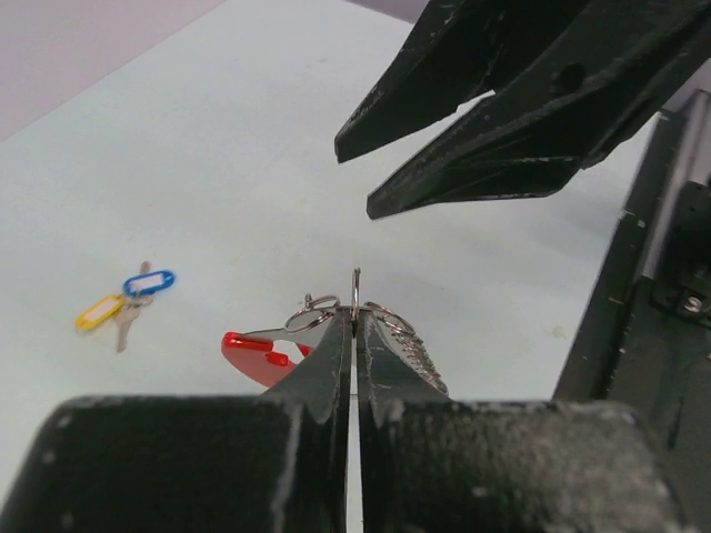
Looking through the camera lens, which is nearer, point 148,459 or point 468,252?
point 148,459

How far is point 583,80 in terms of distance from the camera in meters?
0.120

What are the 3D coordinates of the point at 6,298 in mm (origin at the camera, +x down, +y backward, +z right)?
(28, -426, -351)

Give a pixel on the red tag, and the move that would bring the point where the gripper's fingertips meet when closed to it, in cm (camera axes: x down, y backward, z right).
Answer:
(258, 356), offset (1.8, -3.0, -4.0)

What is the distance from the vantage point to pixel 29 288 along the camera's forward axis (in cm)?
43.3

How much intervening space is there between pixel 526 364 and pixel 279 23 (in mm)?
641

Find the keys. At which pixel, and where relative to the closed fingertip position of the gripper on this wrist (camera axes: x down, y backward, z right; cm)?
[124, 308], offset (2.0, -27.4, -22.8)

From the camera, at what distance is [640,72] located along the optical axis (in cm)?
12.1

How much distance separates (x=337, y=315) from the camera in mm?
142

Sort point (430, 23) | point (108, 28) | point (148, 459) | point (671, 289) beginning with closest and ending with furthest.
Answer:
point (148, 459) → point (430, 23) → point (671, 289) → point (108, 28)

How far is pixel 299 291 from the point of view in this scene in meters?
0.441

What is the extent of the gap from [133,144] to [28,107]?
14.2 centimetres

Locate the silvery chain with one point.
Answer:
(420, 353)

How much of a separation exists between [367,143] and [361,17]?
2.171ft

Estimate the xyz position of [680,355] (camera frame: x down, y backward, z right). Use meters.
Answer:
(0.083, -0.412, 0.308)

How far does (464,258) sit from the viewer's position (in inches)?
18.48

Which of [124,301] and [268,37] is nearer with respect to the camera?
[124,301]

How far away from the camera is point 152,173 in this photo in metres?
0.521

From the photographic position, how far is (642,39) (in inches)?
4.25

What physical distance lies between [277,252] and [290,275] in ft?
0.110
